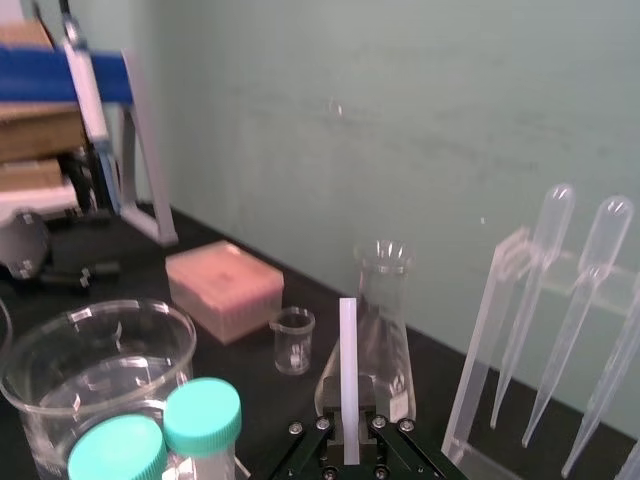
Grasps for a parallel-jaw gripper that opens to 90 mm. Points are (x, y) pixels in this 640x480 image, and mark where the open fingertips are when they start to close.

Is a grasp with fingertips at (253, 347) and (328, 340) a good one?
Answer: Yes

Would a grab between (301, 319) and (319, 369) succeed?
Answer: Yes

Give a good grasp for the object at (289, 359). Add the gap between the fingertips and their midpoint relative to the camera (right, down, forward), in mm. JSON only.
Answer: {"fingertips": [[260, 343], [323, 344]], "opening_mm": 62, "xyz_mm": [-32, 96, 388]}

